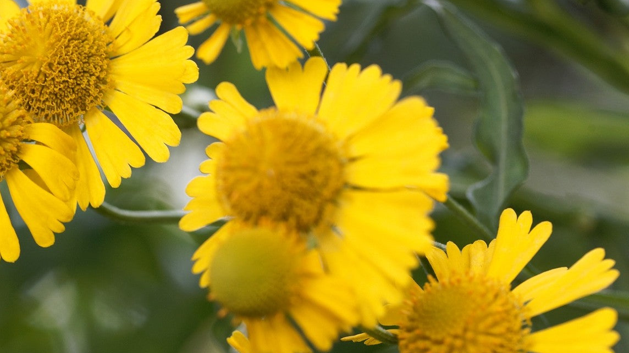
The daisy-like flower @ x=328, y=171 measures 3.8 cm across.
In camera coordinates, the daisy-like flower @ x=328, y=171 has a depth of 20.4 cm.
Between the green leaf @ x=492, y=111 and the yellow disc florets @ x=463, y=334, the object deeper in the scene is the green leaf.
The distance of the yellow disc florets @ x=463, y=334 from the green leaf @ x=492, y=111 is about 5.9 cm.
